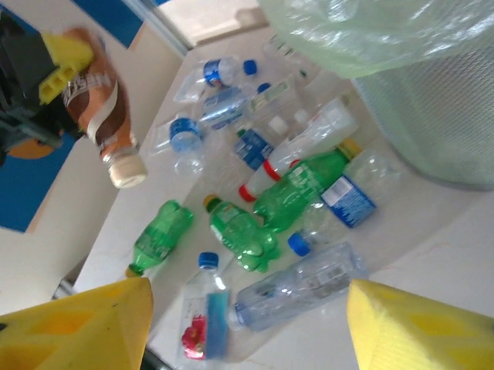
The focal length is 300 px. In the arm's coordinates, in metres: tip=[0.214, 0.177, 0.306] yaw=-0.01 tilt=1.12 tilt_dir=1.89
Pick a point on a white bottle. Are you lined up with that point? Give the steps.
White bottle: pixel (333, 123)
Going straight down, the gripper lands at: (409, 346)
Gap right in the image: about -0.019 m
Gap up in the image: about 0.260 m
Image right, in the arm's axes = (cos(yaw), sin(yaw)) = (cos(-0.01), sin(-0.01)) = (1.000, -0.010)
Image up, in the arm's axes = (-sin(yaw), cos(yaw)) = (0.010, 1.000)
Move = gap right * image right + gap up * image up = -0.019 * (1.000, -0.010) + 0.260 * (0.010, 1.000) = (-0.016, 0.260) m
Goal = tip + move = (0.214, 0.177) + (-0.016, 0.260) = (0.198, 0.437) m
Length of the move = sqrt((-0.016)^2 + 0.260^2) = 0.260 m
Lined up (within 0.02 m)? 0.260 >= 0.02, so no
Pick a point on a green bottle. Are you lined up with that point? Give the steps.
Green bottle: pixel (251, 242)
Going straight down, the gripper lands at: (409, 346)
Gap right in the image: about -0.157 m
Gap up in the image: about 0.126 m
Image right, in the arm's axes = (cos(yaw), sin(yaw)) = (cos(-0.01), sin(-0.01)) = (1.000, -0.010)
Image up, in the arm's axes = (-sin(yaw), cos(yaw)) = (0.010, 1.000)
Move = gap right * image right + gap up * image up = -0.157 * (1.000, -0.010) + 0.126 * (0.010, 1.000) = (-0.156, 0.128) m
Goal = tip + move = (0.214, 0.177) + (-0.156, 0.128) = (0.058, 0.305) m
Length of the move = sqrt((-0.156)^2 + 0.128^2) = 0.202 m
Lined up (within 0.02 m)? 0.202 >= 0.02, so no
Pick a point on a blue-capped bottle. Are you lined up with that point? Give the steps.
Blue-capped bottle: pixel (203, 323)
Going straight down, the gripper lands at: (409, 346)
Gap right in the image: about -0.230 m
Gap up in the image: about 0.031 m
Image right, in the arm's axes = (cos(yaw), sin(yaw)) = (cos(-0.01), sin(-0.01)) = (1.000, -0.010)
Image up, in the arm's axes = (-sin(yaw), cos(yaw)) = (0.010, 1.000)
Move = gap right * image right + gap up * image up = -0.230 * (1.000, -0.010) + 0.031 * (0.010, 1.000) = (-0.230, 0.033) m
Goal = tip + move = (0.214, 0.177) + (-0.230, 0.033) = (-0.016, 0.210) m
Length of the move = sqrt((-0.230)^2 + 0.033^2) = 0.232 m
Lined up (within 0.02 m)? 0.232 >= 0.02, so no
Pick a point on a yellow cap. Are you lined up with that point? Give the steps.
Yellow cap: pixel (350, 149)
Going straight down, the gripper lands at: (409, 346)
Gap right in the image: about -0.008 m
Gap up in the image: about 0.223 m
Image right, in the arm's axes = (cos(yaw), sin(yaw)) = (cos(-0.01), sin(-0.01)) = (1.000, -0.010)
Image up, in the arm's axes = (-sin(yaw), cos(yaw)) = (0.010, 1.000)
Move = gap right * image right + gap up * image up = -0.008 * (1.000, -0.010) + 0.223 * (0.010, 1.000) = (-0.006, 0.223) m
Goal = tip + move = (0.214, 0.177) + (-0.006, 0.223) = (0.208, 0.400) m
Length of the move = sqrt((-0.006)^2 + 0.223^2) = 0.223 m
Lined up (within 0.02 m)? 0.223 >= 0.02, so no
